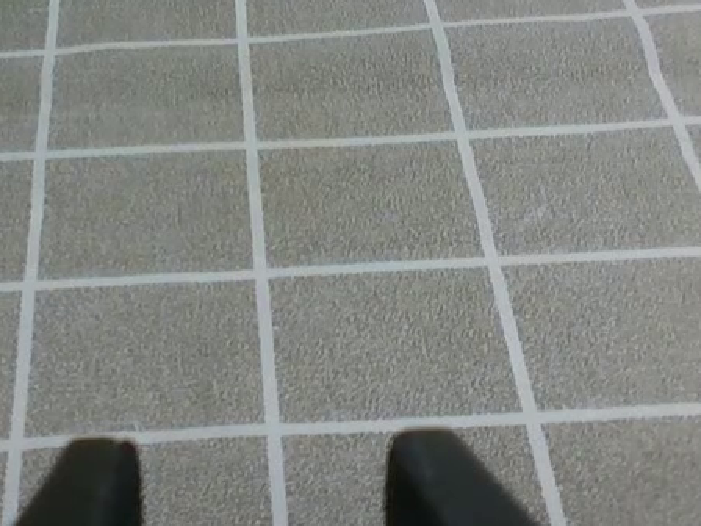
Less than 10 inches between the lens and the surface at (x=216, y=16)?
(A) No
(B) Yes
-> (A) No
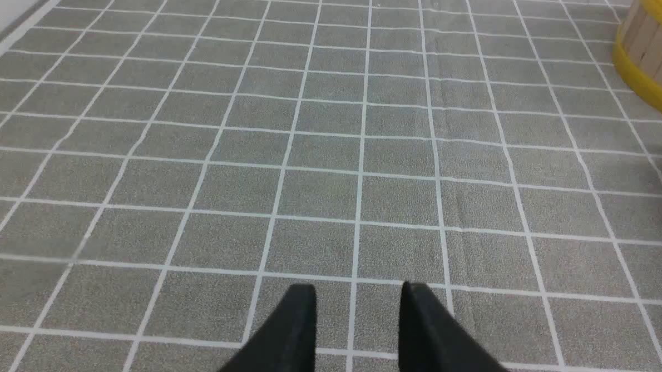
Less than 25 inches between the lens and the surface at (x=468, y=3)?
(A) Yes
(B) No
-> (A) Yes
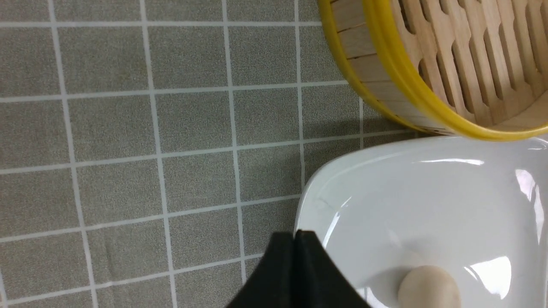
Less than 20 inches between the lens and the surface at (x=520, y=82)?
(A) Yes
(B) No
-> (A) Yes
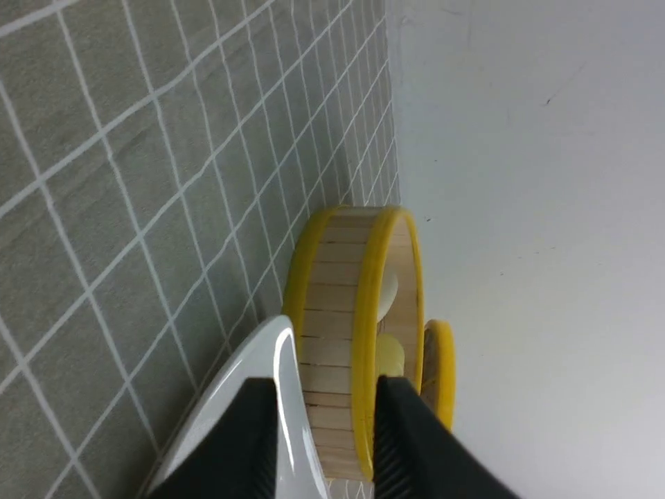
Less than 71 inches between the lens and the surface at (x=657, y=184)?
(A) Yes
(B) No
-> (A) Yes
